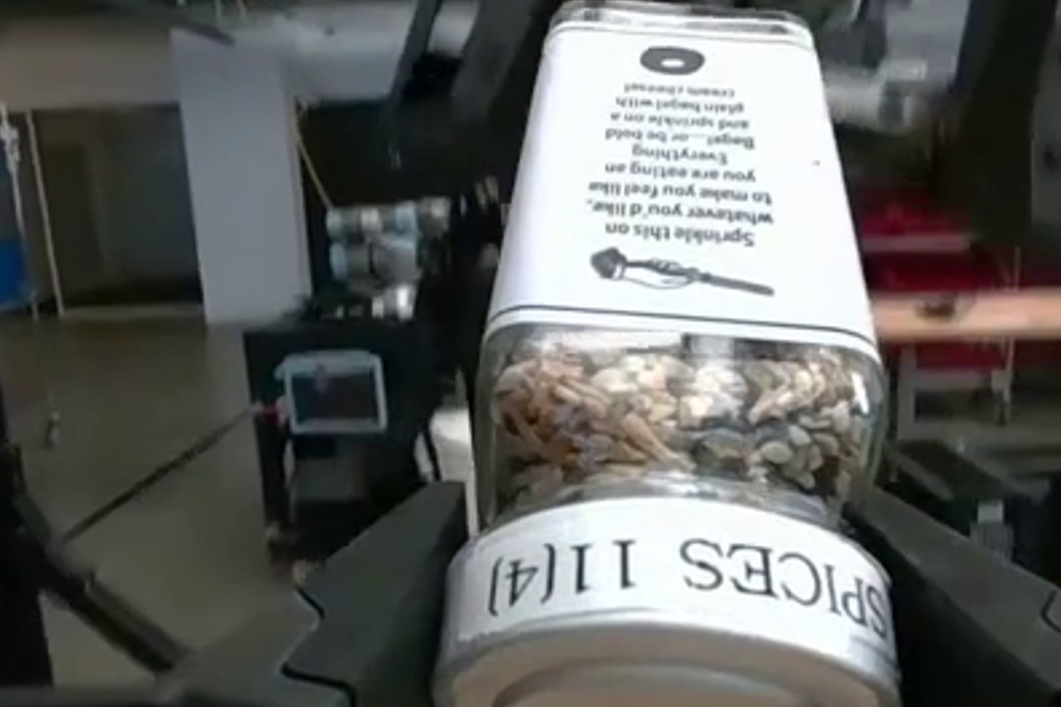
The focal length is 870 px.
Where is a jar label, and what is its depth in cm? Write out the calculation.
Position in the image: (679, 215)
Opposite edges: (520, 165), (841, 185)
Size in pixels = √((841 - 520)² + (185 - 165)²) = 322 px
Real size ≈ 3.9 cm
Depth = focal length · real size / size in pixels = 870 · 3.9 / 322 = 10.5 cm
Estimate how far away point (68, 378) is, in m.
5.162
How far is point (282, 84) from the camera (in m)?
5.136
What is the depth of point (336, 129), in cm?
483.7
